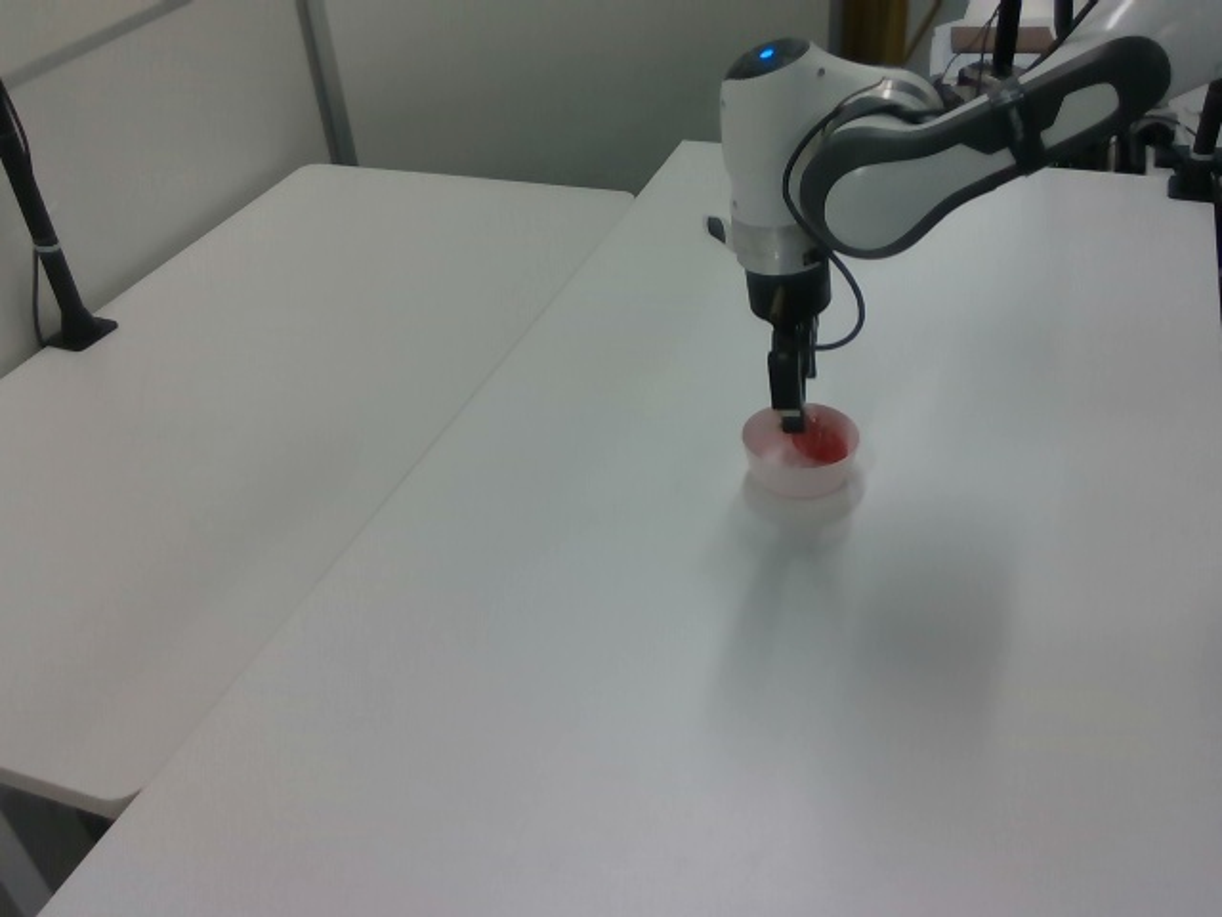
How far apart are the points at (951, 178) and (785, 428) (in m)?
0.322
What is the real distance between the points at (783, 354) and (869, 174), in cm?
22.7
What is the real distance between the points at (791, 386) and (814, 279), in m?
0.096
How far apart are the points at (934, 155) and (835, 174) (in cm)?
6.9
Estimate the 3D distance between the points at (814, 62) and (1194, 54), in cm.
26.4
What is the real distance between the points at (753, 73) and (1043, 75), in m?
0.216
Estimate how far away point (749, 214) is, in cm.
96.8
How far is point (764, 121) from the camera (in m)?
0.908
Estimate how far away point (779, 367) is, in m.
1.024
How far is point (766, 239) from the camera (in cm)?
97.3
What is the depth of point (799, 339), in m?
1.039
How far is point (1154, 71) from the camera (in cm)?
76.8
